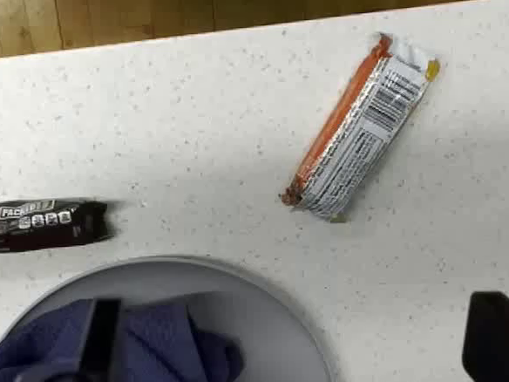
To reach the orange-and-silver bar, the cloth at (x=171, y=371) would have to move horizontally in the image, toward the right.
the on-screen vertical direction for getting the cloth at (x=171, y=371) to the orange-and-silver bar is up
